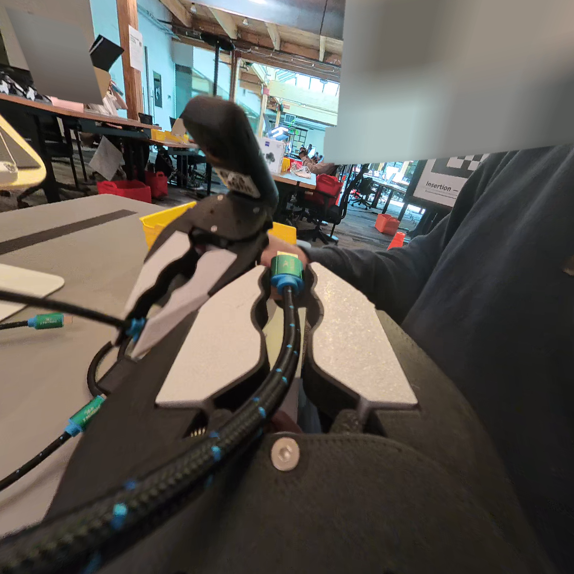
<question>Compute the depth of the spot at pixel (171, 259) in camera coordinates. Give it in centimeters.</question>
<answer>20 centimeters</answer>
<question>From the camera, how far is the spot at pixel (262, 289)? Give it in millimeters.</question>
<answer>104 millimeters</answer>
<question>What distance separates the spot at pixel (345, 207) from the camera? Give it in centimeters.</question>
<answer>283 centimeters</answer>
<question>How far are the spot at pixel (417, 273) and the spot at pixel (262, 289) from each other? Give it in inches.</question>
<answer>13 inches</answer>
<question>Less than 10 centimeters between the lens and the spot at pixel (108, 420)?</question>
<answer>yes</answer>
